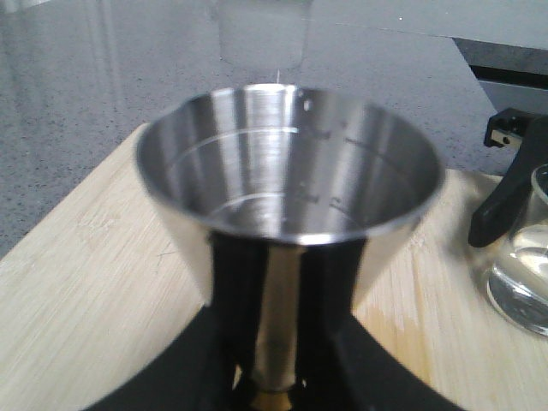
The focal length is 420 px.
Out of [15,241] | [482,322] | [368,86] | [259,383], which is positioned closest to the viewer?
[259,383]

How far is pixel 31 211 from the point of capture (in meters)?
0.249

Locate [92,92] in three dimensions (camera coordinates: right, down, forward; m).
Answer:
(-0.169, -0.088, 0.394)

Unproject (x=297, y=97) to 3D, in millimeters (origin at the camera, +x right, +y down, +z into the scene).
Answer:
(5, -20, 92)

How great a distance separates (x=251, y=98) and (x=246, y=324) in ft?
0.157

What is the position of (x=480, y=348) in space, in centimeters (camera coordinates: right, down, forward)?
(8.4, 6.6, 17.5)

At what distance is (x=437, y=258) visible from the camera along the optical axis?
0.713ft

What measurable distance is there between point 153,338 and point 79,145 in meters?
0.201

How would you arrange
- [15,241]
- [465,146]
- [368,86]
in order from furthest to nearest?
[368,86], [465,146], [15,241]

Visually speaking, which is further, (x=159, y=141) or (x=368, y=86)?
(x=368, y=86)

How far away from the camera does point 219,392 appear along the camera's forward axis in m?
0.078

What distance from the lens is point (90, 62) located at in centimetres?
45.6

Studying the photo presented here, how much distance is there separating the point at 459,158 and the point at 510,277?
171 millimetres

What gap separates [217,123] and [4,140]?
0.954ft

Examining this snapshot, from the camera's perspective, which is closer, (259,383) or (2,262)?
(259,383)

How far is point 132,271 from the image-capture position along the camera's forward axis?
19.4cm

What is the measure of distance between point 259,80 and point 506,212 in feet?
1.025

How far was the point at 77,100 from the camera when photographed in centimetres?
37.8

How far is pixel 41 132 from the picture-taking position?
0.327 meters

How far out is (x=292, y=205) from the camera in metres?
0.101

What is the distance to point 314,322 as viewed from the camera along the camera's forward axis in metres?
0.067

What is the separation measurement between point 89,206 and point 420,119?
307 millimetres

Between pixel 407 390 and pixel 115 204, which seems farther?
pixel 115 204
